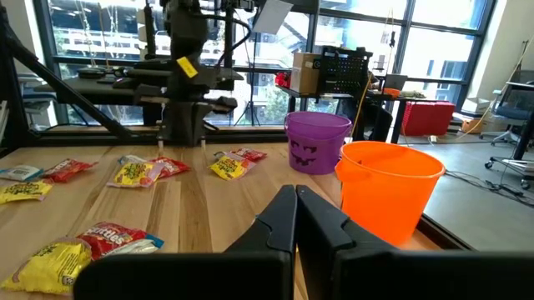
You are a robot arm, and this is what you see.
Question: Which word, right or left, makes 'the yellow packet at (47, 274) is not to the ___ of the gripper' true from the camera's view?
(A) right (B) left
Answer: A

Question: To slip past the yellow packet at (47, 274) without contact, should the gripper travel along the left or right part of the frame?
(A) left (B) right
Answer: B

